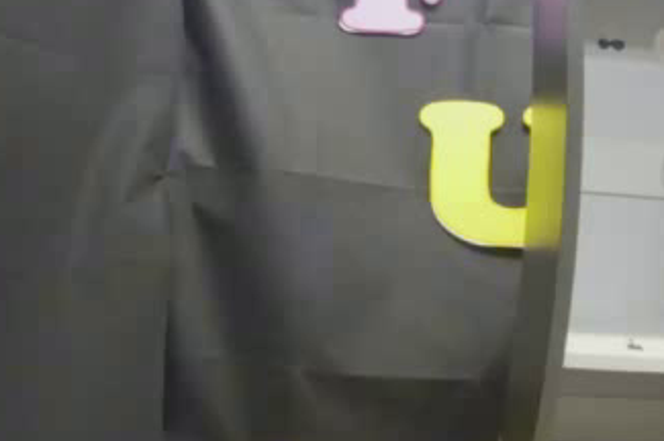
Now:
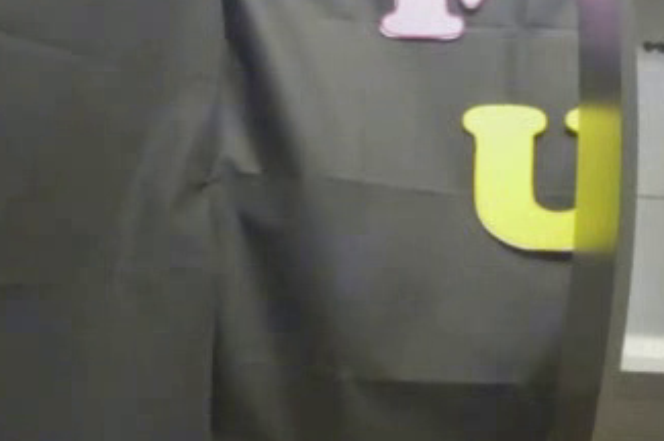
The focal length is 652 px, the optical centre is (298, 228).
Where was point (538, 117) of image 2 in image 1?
[495, 113]
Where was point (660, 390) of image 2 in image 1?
[607, 388]
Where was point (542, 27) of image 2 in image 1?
[501, 23]
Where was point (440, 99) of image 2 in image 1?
[397, 94]
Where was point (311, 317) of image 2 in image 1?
[264, 311]
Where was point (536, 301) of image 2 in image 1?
[488, 297]
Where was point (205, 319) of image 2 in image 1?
[159, 312]
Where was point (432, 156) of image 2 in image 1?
[388, 151]
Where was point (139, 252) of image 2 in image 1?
[93, 244]
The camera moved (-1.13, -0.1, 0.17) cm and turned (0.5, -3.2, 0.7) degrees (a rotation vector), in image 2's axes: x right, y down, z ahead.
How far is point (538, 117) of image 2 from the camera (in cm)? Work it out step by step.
In image 1: (495, 113)
Lens distortion: too large to triangulate
Depth by eye ≈ 71.6 cm
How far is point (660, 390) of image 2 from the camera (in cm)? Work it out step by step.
In image 1: (607, 388)
Lens distortion: too large to triangulate
Depth by eye ≈ 40.6 cm
